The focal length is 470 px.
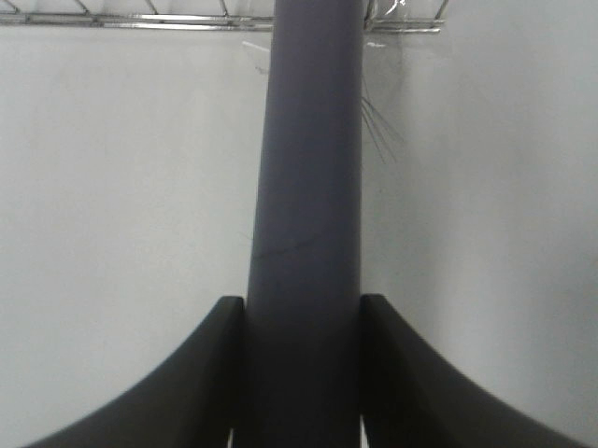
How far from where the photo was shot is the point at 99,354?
25.0 centimetres

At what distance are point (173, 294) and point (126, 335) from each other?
0.107 ft

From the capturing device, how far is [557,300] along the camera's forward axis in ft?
0.806

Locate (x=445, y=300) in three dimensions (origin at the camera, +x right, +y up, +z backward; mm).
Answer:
(77, -49, -247)

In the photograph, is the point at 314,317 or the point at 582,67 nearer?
the point at 314,317

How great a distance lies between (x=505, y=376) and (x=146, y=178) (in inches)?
8.49

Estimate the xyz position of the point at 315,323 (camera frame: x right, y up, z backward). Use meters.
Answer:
(0.003, -0.025, -0.100)

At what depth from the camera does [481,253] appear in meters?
0.247

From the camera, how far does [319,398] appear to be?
0.310 feet

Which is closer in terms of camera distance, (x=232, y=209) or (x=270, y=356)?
(x=270, y=356)

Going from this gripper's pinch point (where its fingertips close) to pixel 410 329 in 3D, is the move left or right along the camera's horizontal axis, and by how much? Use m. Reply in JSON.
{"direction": "right", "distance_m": 0.023}

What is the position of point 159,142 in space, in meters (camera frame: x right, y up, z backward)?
(-0.075, 0.035, -0.252)

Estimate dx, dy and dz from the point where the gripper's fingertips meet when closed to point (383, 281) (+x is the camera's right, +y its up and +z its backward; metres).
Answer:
(0.044, -0.008, -0.127)

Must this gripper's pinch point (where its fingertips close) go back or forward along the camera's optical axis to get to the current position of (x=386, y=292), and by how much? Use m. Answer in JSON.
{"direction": "forward", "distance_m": 0.127}

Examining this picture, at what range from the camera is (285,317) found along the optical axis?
0.100m

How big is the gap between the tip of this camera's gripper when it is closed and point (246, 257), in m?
0.132

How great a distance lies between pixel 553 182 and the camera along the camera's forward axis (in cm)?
24.6

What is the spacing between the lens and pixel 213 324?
9.8 cm

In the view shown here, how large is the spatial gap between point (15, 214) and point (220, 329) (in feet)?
0.681

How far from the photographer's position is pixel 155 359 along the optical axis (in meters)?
0.249

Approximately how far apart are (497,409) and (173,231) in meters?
0.205

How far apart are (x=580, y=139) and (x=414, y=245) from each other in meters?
0.102

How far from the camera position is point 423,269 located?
24.7 cm

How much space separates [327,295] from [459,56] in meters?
0.194

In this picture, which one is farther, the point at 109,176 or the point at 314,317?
the point at 109,176
